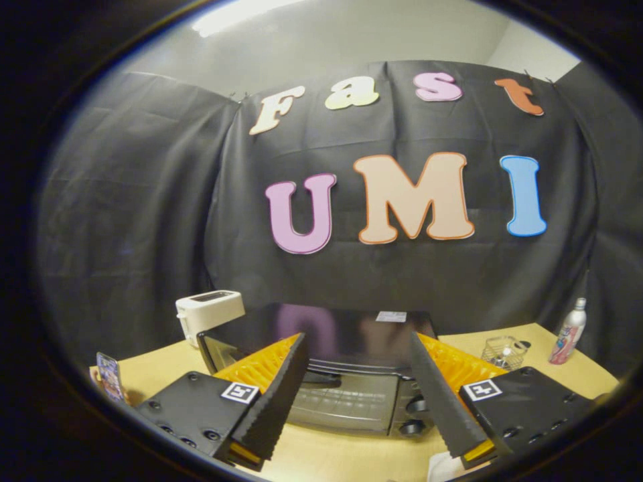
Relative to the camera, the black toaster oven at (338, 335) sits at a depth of 0.288 m.
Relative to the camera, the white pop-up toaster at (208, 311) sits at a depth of 0.552 m.
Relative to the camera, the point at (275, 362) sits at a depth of 0.103 m.
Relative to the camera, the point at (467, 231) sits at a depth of 0.533 m.
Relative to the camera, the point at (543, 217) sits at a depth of 0.417 m.
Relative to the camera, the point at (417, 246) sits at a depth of 0.592 m.
